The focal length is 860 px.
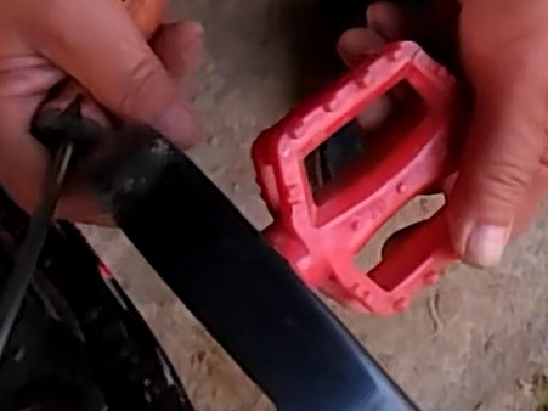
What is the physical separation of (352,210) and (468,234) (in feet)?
0.127

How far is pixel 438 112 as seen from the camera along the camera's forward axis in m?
0.275

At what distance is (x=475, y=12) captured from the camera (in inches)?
10.39

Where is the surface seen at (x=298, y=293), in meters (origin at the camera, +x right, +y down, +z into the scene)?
(0.006, 0.020, 0.194)

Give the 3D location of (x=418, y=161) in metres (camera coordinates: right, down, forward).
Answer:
(0.046, -0.014, 0.271)

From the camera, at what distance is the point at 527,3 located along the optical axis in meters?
0.249

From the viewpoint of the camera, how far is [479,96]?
26.6 cm

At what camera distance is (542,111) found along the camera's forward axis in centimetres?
25.4

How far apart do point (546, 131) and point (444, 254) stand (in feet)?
0.169

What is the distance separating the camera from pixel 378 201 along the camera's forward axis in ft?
0.873

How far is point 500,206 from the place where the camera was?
10.37 inches

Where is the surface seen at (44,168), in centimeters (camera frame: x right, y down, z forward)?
(-7.8, -1.3, 31.1)

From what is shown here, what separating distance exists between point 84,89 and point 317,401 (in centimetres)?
16.6

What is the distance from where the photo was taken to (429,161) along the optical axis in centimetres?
27.4

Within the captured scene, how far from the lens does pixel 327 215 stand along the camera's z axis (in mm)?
260
